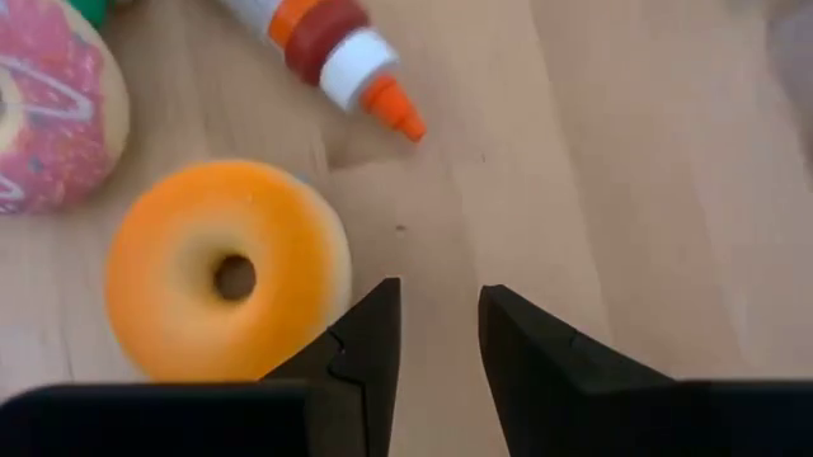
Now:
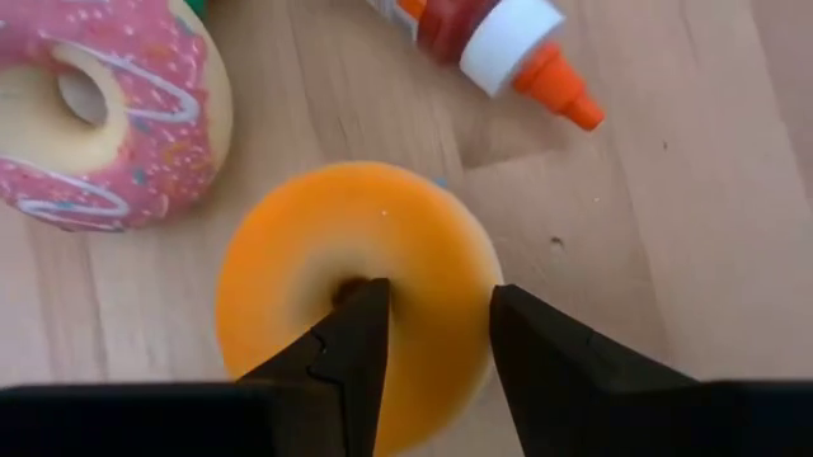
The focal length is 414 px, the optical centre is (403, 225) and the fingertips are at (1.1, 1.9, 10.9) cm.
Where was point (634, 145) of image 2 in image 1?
[460, 155]
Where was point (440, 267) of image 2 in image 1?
[294, 243]
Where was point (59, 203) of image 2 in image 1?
out of view
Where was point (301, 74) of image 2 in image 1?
[195, 85]
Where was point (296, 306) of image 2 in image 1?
[178, 281]
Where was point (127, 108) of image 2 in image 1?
[24, 105]
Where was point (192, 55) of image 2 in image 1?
[88, 64]
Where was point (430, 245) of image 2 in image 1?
[286, 227]
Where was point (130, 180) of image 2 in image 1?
[25, 168]
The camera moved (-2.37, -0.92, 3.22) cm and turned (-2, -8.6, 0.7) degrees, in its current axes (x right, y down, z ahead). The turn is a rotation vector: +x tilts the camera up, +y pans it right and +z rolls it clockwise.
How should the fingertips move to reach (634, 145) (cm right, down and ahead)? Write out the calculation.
Match in image 1: (460, 155)
Lens distortion: small
Corrected for the turn = (460, 155) rotated by (2, 8.6, -0.7) degrees = (525, 136)
Disparity in x = 525 - 634 = -109 px
Pixels from centre = 525 - 403 = 122 px
Depth = (focal length * move right - pixels from centre * move ahead) / disparity = (414 * (-2.37) - 122 * 3.22) / (-109) = (-981.18 - 392.84) / (-109) = -1374.02 / (-109) = 12.6 cm
Right of the camera = (x - centre x) * depth / focal length = (634 - 403) * 12.6 / 414 = 7.0 cm
Down from the camera = (y - centre y) * depth / focal length = (145 - 225) * 12.6 / 414 = -2.4 cm
Offset = (right, down, depth) - fingertips = (7.0, -2.4, 12.6) - (1.1, 1.9, 10.9) = (5.9, -4.3, 1.7) cm
Between the fingers? no
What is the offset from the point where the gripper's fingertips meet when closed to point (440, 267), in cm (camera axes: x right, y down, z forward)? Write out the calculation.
Match in image 1: (294, 243)
Lens distortion: small
Corrected for the turn = (294, 243) rotated by (2, 8.6, -0.7) degrees = (359, 229)
Disparity in x = 359 - 440 = -81 px
Pixels from centre = 359 - 403 = -44 px
Depth = (focal length * move right - pixels from centre * move ahead) / disparity = (414 * (-2.37) - (-44) * 3.22) / (-81) = (-981.18 - (-141.68)) / (-81) = -839.5 / (-81) = 10.4 cm
Right of the camera = (x - centre x) * depth / focal length = (440 - 403) * 10.4 / 414 = 0.9 cm
Down from the camera = (y - centre y) * depth / focal length = (267 - 225) * 10.4 / 414 = 1.1 cm
Offset = (right, down, depth) - fingertips = (0.9, 1.1, 10.4) - (1.1, 1.9, 10.9) = (-0.2, -0.8, -0.5) cm
Between the fingers? yes
